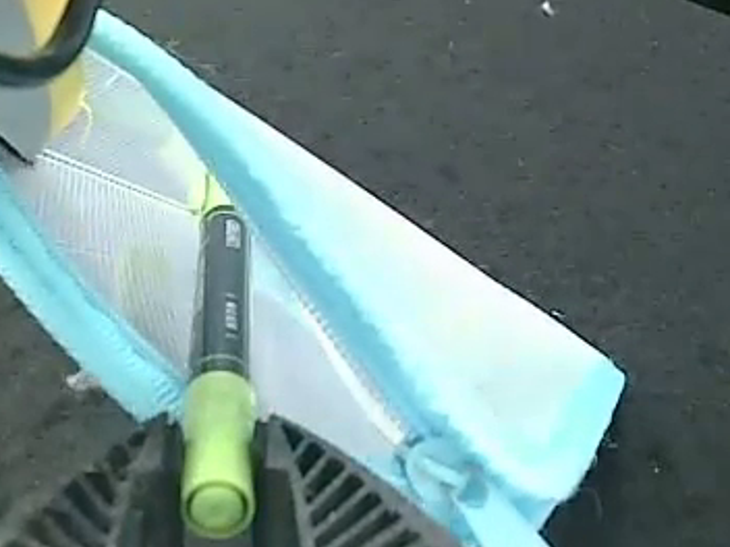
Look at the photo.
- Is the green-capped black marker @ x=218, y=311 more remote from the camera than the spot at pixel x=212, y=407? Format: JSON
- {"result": true}
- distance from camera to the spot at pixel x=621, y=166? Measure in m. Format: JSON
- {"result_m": 0.356}
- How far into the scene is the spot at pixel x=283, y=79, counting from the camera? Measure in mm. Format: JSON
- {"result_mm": 375}
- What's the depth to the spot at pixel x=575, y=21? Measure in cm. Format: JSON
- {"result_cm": 40.7}
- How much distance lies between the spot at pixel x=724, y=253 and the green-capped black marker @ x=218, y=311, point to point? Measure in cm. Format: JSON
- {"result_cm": 22.5}
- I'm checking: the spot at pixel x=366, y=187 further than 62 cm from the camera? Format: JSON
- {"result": false}
